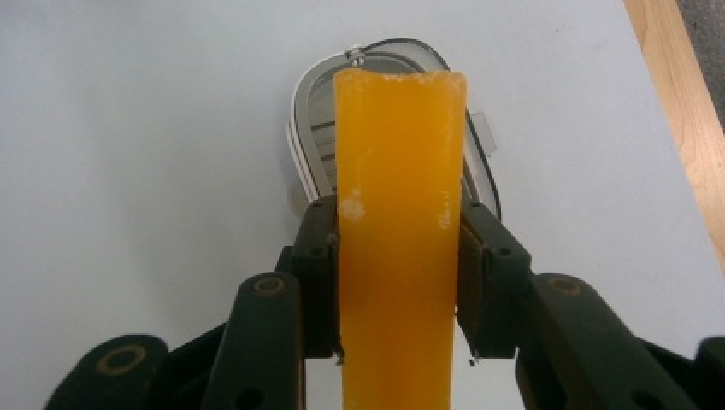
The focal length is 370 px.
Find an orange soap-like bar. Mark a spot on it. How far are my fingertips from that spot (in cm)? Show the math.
Where the fingertips would meet: pixel (391, 226), depth ≈ 11.2 cm
Orange soap-like bar: pixel (414, 233), depth ≈ 8.2 cm
Forward = object depth - fingertip depth = 8.2 - 11.2 = -3.0 cm
Right of the fingertips ≈ 0.3 cm
Down from the fingertips ≈ 0.0 cm
Straight-line distance = √(forward² + right² + down²) = √((-3.0)² + 0.3² + 0.0²) = 3.0 cm
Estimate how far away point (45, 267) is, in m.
0.211
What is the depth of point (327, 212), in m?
0.101
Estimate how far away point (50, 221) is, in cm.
21.2
